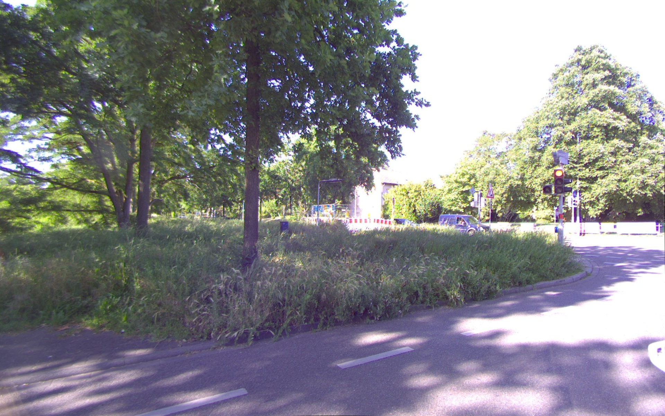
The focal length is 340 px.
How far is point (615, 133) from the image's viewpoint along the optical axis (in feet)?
93.7

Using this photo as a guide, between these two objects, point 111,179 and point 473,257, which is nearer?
point 473,257

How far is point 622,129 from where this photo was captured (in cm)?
3044

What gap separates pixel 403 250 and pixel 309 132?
359cm

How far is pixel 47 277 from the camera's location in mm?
5217

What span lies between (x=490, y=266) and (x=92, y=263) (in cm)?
749

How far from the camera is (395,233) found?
9832 mm

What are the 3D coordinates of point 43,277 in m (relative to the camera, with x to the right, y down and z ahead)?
(-4.45, 0.99, 5.21)

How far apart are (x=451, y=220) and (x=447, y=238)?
18.7 meters

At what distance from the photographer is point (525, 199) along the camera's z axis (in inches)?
1380

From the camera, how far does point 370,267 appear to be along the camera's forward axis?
7056 mm

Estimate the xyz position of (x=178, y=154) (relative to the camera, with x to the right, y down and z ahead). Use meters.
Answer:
(-13.15, -4.56, 28.63)

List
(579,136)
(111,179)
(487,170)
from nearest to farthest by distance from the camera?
(111,179)
(579,136)
(487,170)

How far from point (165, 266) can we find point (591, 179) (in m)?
34.8

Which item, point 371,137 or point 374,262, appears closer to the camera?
point 374,262

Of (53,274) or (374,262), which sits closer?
(53,274)

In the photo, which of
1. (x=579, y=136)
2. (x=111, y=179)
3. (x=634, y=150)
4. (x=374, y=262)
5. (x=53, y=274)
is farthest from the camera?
(x=579, y=136)

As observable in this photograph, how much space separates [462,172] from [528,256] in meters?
36.1

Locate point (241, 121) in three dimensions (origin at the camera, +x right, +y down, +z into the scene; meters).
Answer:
(-1.67, -1.53, 6.11)

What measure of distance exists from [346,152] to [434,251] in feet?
11.2

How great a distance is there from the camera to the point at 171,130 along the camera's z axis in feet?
31.6

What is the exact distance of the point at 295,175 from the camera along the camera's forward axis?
4195 cm

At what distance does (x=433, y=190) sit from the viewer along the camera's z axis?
52.0m
